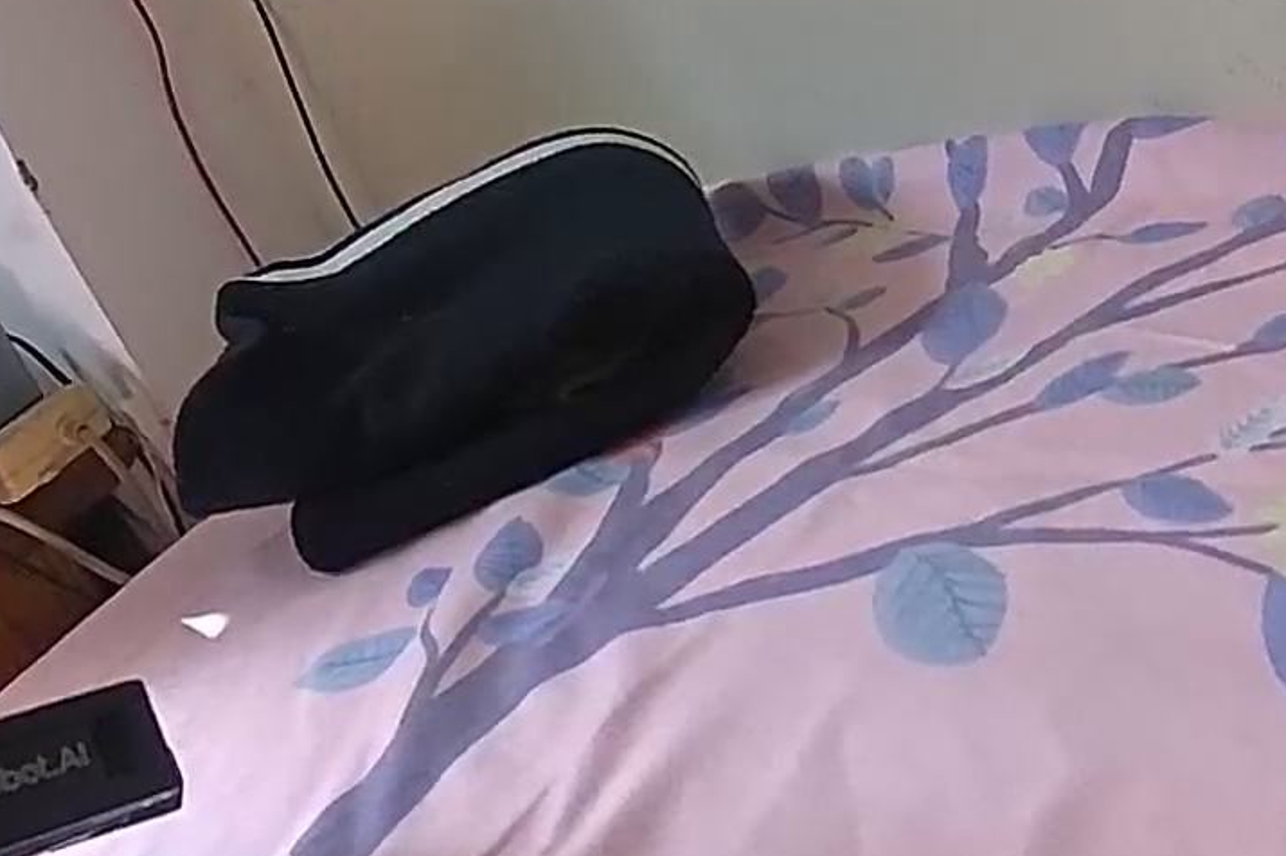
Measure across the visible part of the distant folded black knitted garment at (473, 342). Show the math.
True span ≈ 19.6 cm
Opposite edges: (179, 479), (720, 228)
Span in pixels = √((720 - 179)² + (479 - 228)²) = 596 px
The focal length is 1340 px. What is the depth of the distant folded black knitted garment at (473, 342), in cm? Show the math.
Distance from the camera = focal length · true span / span in pixels = 1340 · 19.6 / 596 = 44.1 cm
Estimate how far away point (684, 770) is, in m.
0.25
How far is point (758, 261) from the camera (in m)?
0.53
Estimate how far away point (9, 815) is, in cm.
18.5
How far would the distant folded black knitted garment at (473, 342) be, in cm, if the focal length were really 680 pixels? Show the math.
Distance from the camera = focal length · true span / span in pixels = 680 · 19.6 / 596 = 22.4 cm
